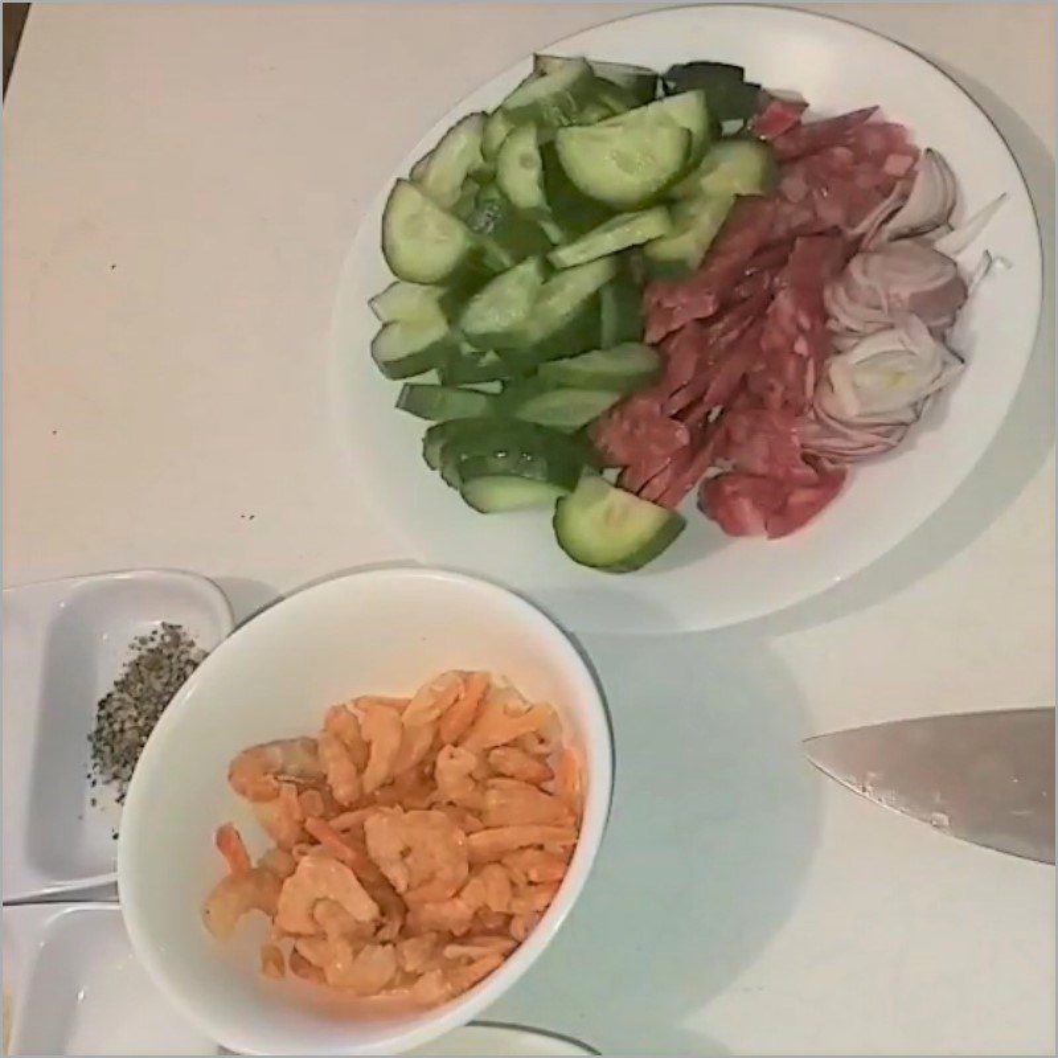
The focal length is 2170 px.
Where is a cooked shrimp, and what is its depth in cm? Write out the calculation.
Pixel: (319, 889)
Endpoints: (277, 903), (363, 886)
Span in the image = sqrt((363 - 277)^2 + (903 - 886)^2) = 88 px
Real span ≈ 2.6 cm
Depth = focal length * real span / span in the image = 2170 * 2.6 / 88 = 64.1 cm
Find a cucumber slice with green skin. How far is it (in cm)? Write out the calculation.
Pixel: (623, 159)
Endpoints: (560, 162), (689, 156)
Span in the image = sqrt((689 - 560)^2 + (162 - 156)^2) = 129 px
Real span ≈ 4.2 cm
Depth = focal length * real span / span in the image = 2170 * 4.2 / 129 = 70.7 cm
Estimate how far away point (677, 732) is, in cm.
69.7
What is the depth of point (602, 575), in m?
0.703
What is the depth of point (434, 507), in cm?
72.6
